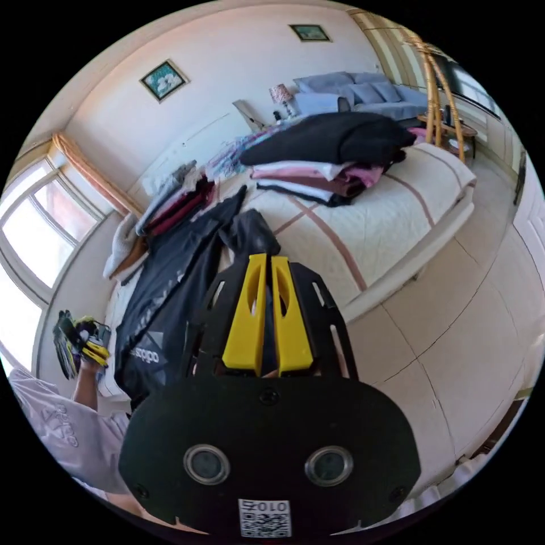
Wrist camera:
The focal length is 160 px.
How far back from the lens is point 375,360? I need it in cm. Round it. 52 cm.
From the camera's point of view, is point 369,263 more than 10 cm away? Yep.
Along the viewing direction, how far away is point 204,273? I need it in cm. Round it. 29 cm.
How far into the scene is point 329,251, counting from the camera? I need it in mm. 216 mm.
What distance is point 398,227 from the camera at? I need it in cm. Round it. 19 cm.
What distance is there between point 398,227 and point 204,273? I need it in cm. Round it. 34 cm.
